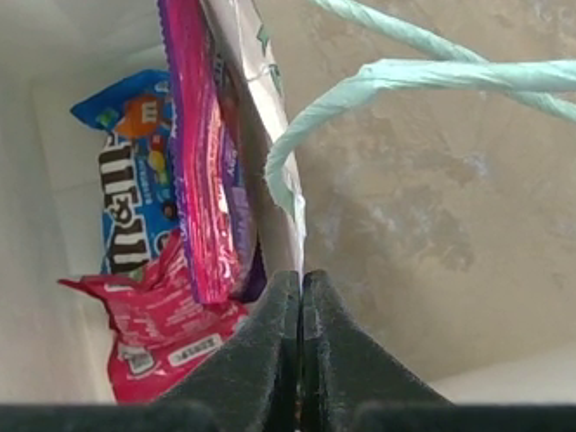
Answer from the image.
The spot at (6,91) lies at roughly 339 millimetres from the camera.
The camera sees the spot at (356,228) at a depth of 410 millimetres.
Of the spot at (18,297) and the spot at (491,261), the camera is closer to the spot at (18,297).
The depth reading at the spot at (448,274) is 410 millimetres.
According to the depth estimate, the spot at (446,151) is 419 millimetres from the camera.
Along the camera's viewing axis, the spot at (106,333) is 370 millimetres out.
